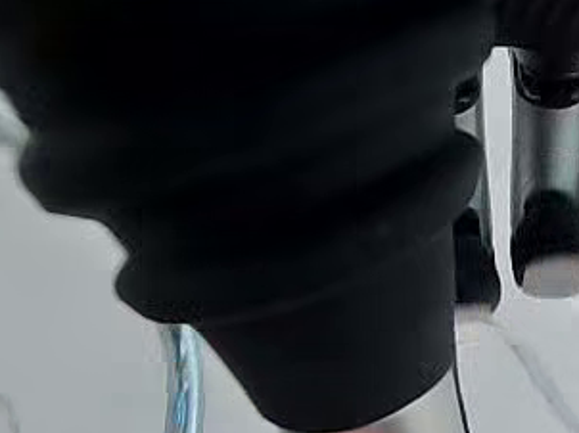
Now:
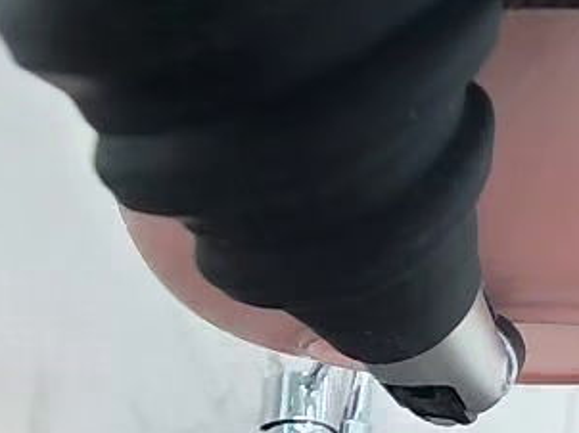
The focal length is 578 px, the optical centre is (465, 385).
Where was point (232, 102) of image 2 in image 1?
on the gripper
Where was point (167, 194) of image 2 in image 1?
on the gripper
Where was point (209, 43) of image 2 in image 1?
on the gripper
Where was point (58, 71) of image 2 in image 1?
on the gripper
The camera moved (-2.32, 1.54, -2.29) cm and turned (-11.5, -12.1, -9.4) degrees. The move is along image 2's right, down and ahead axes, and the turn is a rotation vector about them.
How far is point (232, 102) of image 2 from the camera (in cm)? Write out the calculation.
Same point in image 1: it moves with the camera, so can't triangulate
Depth ≈ 4.1 cm
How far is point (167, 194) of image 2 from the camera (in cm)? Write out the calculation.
Same point in image 1: it moves with the camera, so can't triangulate
Depth ≈ 4.6 cm
